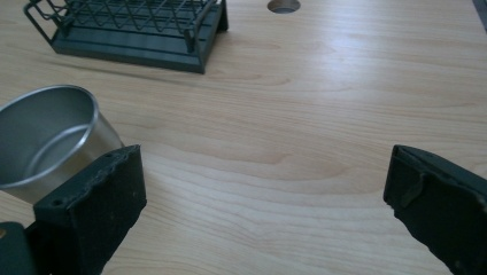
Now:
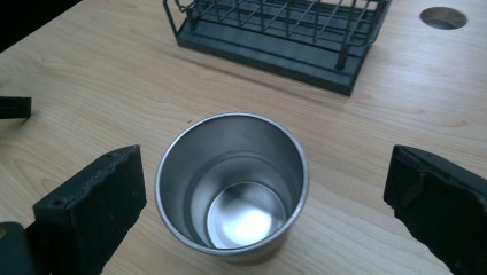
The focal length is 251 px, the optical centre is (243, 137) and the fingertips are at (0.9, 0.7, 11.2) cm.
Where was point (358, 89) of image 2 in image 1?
[211, 67]
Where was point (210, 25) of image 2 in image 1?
[83, 30]
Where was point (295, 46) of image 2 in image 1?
[156, 38]
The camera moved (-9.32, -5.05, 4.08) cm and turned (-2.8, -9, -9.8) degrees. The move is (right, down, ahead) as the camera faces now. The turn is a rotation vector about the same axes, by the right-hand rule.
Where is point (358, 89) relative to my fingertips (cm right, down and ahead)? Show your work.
Same point in image 1: (211, 67)
Lens distortion: small
With the camera's turn undone = (211, 67) rotated by (2.8, 9, 9.8) degrees = (264, 53)
Disparity in x = 264 - 358 = -94 px
Pixels from centre = 264 - 243 = 21 px
Depth = (focal length * move right - pixels from centre * move ahead) / disparity = (251 * (-9.32) - 21 * 4.08) / (-94) = (-2339.32 - 85.68) / (-94) = -2425 / (-94) = 25.8 cm
Right of the camera ~ 12.1 cm
Down from the camera ~ -4.9 cm
From the fingertips = (right, down, depth) - fingertips = (12.1, -4.9, 25.8) - (0.9, 0.7, 11.2) = (11.2, -5.6, 14.6) cm
Between the fingers? no
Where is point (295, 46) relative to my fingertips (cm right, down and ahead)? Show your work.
Same point in image 1: (156, 38)
Lens distortion: small
With the camera's turn undone = (156, 38) rotated by (2.8, 9, 9.8) degrees = (215, 17)
Disparity in x = 215 - 295 = -80 px
Pixels from centre = 215 - 243 = -28 px
Depth = (focal length * move right - pixels from centre * move ahead) / disparity = (251 * (-9.32) - (-28) * 4.08) / (-80) = (-2339.32 - (-114.24)) / (-80) = -2225.08 / (-80) = 27.8 cm
Right of the camera = (x - centre x) * depth / focal length = (295 - 243) * 27.8 / 251 = 5.8 cm
Down from the camera = (y - centre y) * depth / focal length = (46 - 137) * 27.8 / 251 = -10.1 cm
From the fingertips = (right, down, depth) - fingertips = (5.8, -10.1, 27.8) - (0.9, 0.7, 11.2) = (4.9, -10.8, 16.6) cm
Between the fingers? no
